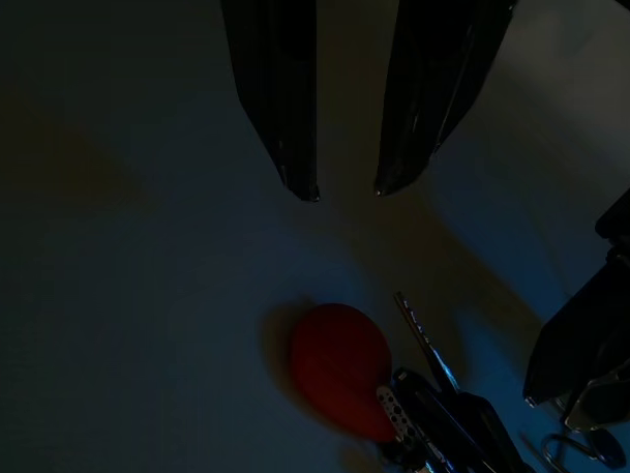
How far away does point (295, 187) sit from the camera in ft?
0.343

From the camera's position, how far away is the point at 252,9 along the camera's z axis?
65 mm

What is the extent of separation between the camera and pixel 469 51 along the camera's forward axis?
0.066 meters

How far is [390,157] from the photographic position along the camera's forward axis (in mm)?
90

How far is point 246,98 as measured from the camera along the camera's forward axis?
0.265 ft

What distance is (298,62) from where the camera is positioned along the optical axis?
67mm

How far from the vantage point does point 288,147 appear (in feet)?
0.287

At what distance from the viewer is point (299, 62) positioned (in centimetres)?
6.7

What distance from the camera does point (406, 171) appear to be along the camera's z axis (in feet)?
0.302
